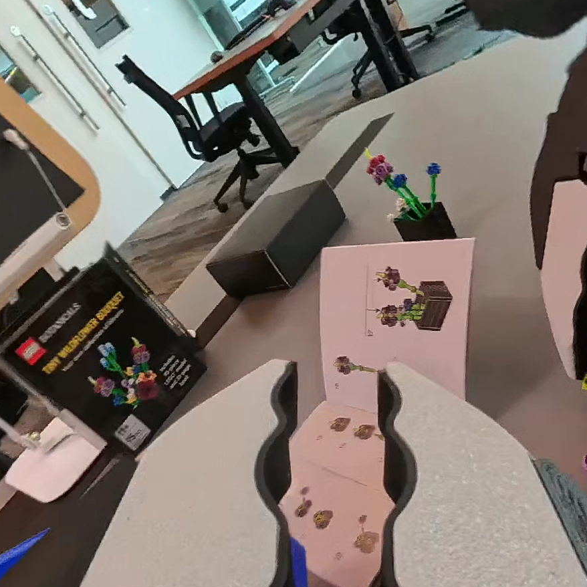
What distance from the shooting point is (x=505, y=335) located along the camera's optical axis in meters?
0.318

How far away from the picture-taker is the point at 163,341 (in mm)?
492

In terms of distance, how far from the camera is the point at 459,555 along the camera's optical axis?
6.8 centimetres

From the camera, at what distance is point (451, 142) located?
0.611 m

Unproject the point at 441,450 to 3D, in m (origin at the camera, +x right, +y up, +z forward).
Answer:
(0.026, -0.028, 0.090)

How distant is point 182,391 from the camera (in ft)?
1.632

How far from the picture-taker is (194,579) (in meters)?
0.068

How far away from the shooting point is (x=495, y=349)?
1.026 feet

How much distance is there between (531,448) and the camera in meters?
0.242

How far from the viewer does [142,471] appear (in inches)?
3.53
